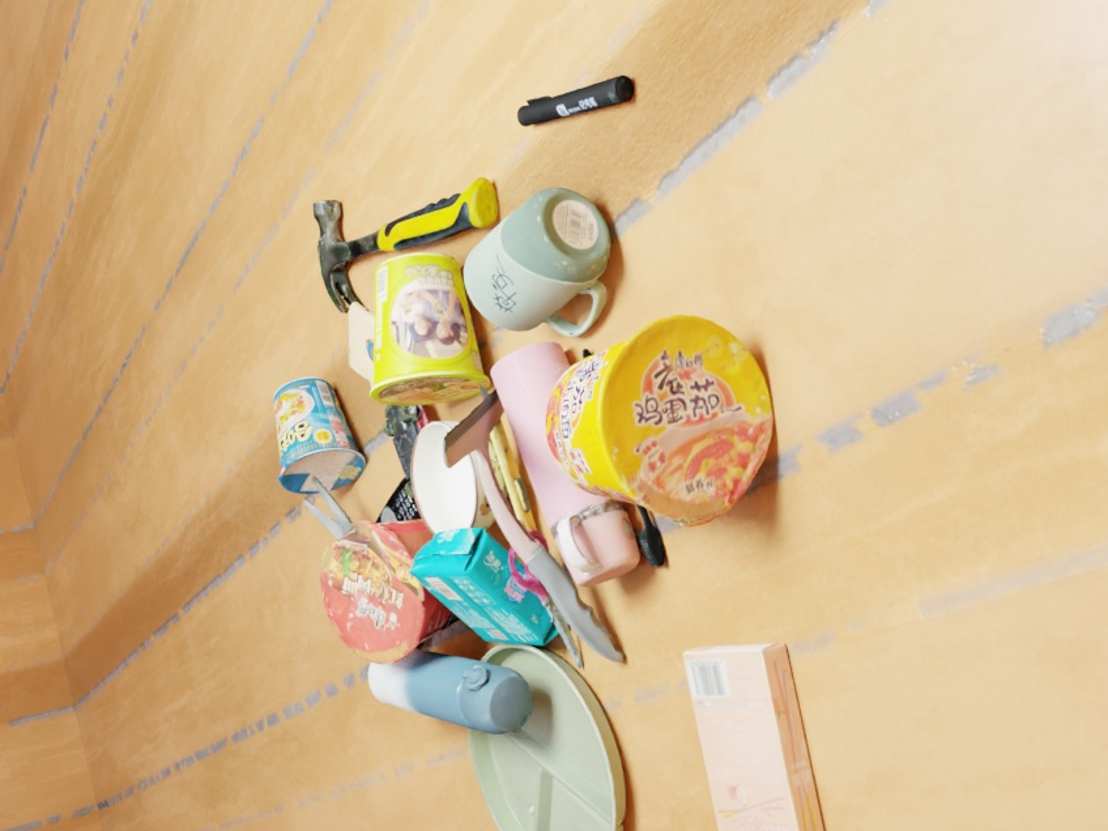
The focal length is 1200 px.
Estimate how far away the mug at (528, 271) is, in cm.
96.4
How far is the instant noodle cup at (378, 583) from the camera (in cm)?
117.2
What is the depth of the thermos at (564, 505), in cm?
97.6
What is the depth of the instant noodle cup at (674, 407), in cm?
85.1
